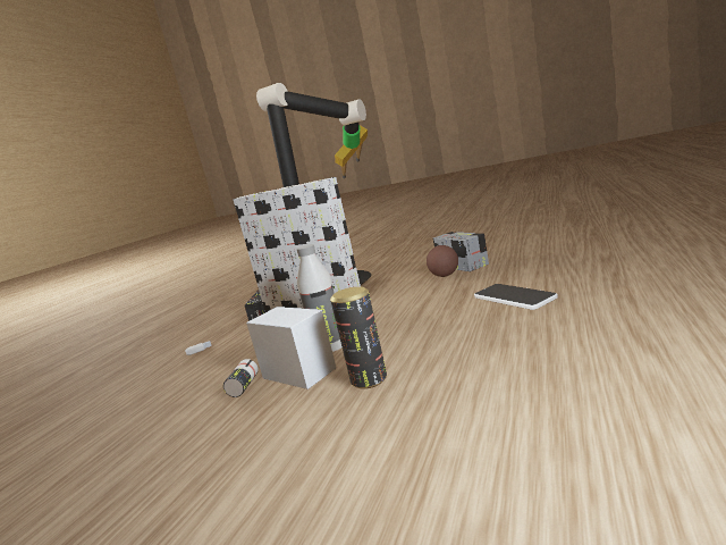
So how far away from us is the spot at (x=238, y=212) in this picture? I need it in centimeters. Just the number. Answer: 91.1
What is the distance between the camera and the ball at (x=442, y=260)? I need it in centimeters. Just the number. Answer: 99.3
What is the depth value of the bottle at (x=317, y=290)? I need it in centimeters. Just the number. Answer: 72.9
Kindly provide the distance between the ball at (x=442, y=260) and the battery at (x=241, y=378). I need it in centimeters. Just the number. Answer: 52.3
